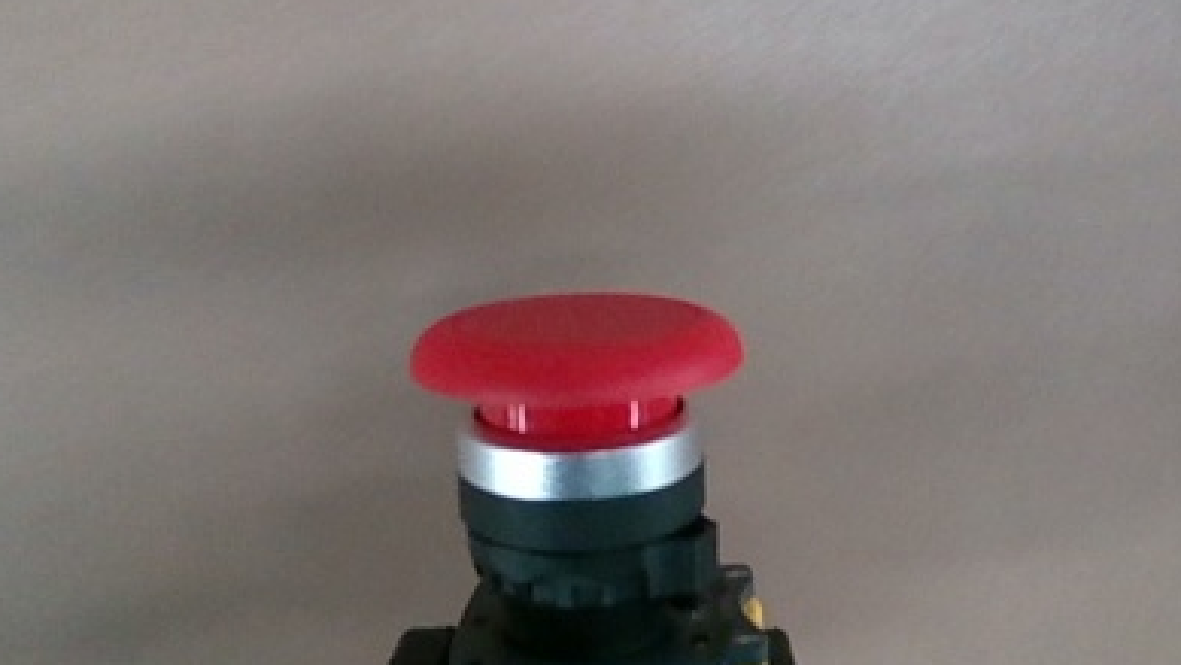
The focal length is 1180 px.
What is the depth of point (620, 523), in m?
0.13
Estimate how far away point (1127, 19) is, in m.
0.22
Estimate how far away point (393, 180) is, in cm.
22.4
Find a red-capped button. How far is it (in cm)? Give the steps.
Pixel: (566, 371)
Edge pixels: (417, 379), (742, 360)
Apparent size = √((742 - 417)² + (379 - 360)²) = 326 px
Real size ≈ 3.6 cm
Depth = focal length · real size / apparent size = 1180 · 3.6 / 326 = 13.0 cm
